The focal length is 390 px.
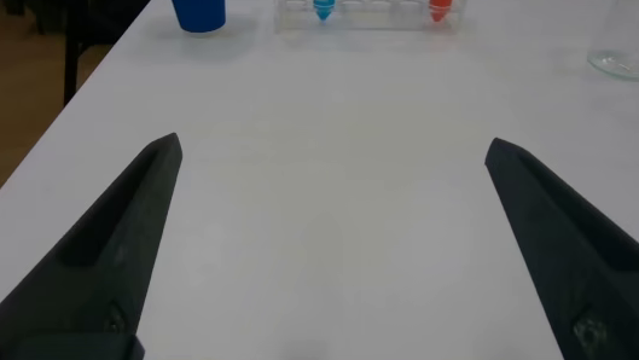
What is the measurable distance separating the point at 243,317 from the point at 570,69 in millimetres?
445

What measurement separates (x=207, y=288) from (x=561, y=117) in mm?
357

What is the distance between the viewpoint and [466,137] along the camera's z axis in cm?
35.8

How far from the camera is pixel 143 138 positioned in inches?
13.46

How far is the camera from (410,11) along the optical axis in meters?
0.502

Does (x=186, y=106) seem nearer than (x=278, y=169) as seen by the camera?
No

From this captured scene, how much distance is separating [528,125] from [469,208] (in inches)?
5.27

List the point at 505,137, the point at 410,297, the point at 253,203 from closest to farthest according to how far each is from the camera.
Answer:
the point at 410,297
the point at 253,203
the point at 505,137

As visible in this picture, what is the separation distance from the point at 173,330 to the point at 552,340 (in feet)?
0.715

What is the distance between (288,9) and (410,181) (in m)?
0.307

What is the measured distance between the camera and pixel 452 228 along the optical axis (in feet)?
0.933

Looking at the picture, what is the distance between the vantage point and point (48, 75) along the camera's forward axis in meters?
1.752

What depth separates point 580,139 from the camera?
0.360 metres

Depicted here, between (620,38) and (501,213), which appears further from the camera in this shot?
(620,38)

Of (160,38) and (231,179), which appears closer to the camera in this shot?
(231,179)

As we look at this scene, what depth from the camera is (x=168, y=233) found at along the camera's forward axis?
0.889 ft

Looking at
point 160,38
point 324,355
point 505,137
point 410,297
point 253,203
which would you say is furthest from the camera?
point 160,38

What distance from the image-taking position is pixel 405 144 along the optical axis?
348mm

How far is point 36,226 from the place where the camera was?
0.890 ft

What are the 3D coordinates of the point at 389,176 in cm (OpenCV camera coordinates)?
(5.6, -0.3, 31.9)

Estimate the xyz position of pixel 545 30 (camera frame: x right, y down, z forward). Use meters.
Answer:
(0.298, -0.197, 0.519)

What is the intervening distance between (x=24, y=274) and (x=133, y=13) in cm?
119.0

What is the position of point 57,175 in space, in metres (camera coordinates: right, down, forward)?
(-0.214, -0.003, 0.306)
